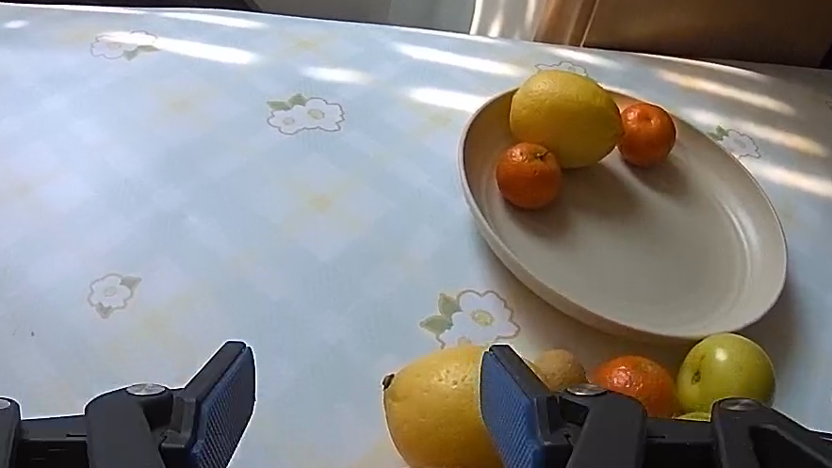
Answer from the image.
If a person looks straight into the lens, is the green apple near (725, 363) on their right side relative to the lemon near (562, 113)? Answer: no
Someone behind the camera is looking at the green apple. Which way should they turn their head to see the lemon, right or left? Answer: left
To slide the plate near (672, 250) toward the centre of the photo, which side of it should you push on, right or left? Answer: right
